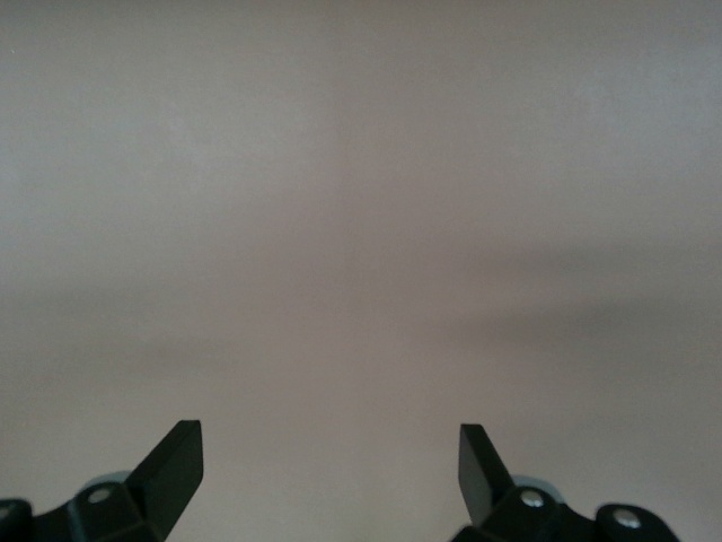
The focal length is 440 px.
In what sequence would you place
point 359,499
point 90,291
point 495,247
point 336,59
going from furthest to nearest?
point 359,499 → point 90,291 → point 495,247 → point 336,59

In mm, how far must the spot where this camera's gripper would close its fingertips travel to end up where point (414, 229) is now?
393

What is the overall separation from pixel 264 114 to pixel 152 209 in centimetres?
18.4

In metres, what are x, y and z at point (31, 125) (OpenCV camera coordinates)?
(-0.405, -0.179, 0.527)

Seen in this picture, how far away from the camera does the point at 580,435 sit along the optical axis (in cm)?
57.7

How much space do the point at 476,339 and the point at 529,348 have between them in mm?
69

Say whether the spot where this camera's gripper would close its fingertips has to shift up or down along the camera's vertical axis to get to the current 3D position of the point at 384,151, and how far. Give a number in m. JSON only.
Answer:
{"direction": "up", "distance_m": 0.202}

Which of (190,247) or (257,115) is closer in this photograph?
(257,115)

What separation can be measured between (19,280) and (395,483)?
1.885 ft

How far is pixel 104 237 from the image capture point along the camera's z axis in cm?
55.3

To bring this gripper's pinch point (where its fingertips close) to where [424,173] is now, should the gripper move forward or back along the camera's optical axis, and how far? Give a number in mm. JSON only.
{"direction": "forward", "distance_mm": 355}

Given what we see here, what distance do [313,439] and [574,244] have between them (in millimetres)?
425

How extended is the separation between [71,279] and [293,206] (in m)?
0.313

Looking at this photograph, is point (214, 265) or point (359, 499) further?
point (359, 499)

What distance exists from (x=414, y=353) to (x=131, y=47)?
1.644 feet

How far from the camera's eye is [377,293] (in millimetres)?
552

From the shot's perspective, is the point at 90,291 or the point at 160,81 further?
the point at 90,291

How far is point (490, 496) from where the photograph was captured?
0.377 ft

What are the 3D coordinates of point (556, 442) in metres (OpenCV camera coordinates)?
(0.259, 0.227, 0.581)

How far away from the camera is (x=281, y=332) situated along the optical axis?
0.567 m

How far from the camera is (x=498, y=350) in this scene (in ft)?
1.842

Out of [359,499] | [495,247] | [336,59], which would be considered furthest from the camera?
[359,499]

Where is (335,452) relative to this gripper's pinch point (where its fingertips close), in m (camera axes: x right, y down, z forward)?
(-0.028, 0.188, 0.437)

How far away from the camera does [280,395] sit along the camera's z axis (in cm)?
58.8

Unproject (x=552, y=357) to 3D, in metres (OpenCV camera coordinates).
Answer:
(0.243, 0.109, 0.560)

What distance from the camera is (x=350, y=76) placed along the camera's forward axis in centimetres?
49.9

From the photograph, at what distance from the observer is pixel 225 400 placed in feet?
1.945
